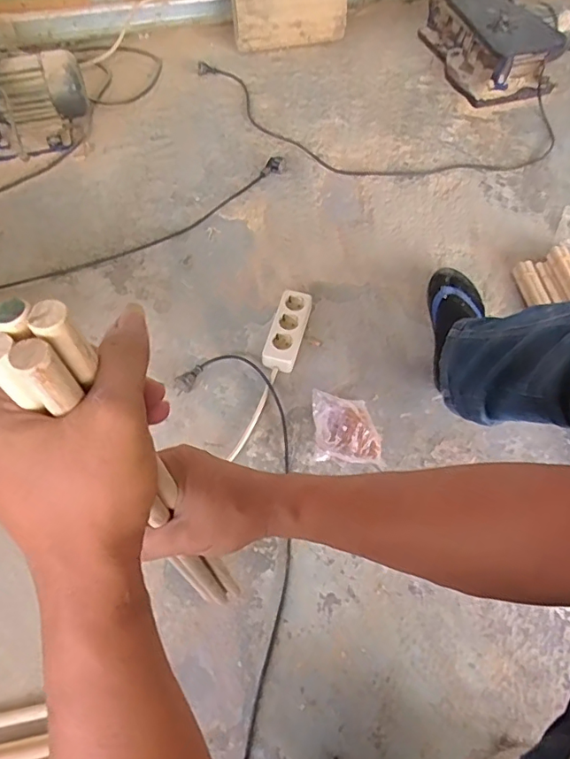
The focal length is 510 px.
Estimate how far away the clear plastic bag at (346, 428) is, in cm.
85.4
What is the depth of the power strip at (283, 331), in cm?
95.9
